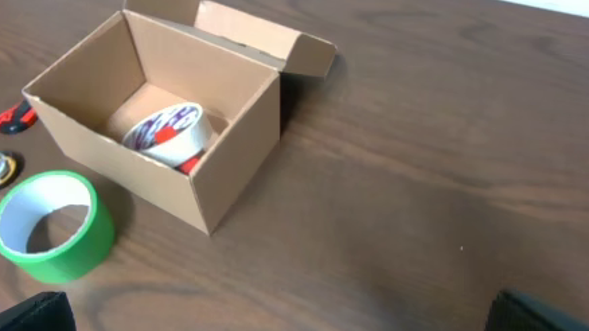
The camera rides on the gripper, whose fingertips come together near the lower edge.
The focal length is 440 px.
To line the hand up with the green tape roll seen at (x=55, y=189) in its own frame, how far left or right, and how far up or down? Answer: left by 20.8cm, then down by 11.8cm
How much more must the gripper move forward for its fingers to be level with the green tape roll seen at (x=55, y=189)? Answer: 28.6cm
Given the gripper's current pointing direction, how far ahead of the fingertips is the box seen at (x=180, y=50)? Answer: 37.9cm
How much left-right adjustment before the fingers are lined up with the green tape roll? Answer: left by 20.8cm
